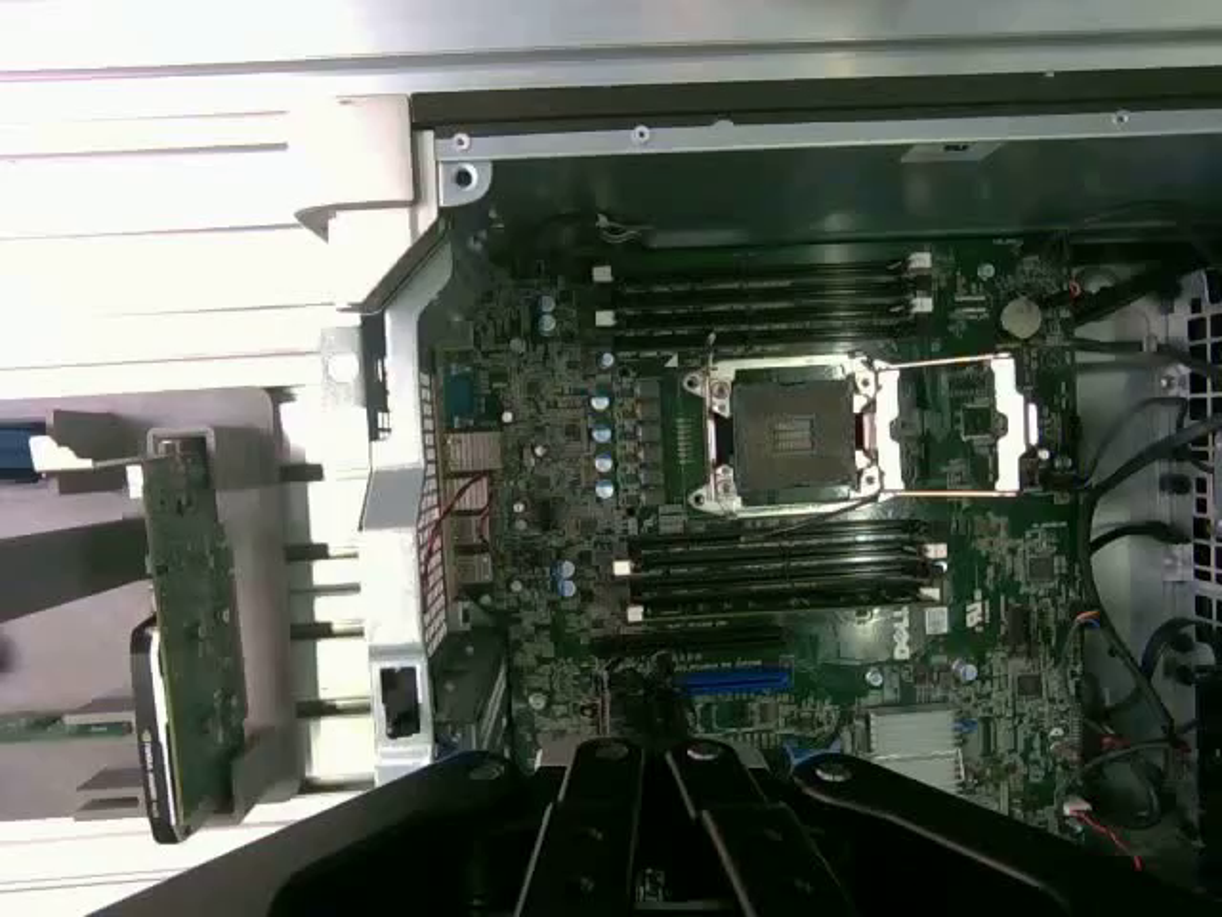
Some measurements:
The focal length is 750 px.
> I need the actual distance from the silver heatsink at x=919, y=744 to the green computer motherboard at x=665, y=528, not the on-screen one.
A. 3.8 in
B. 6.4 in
B
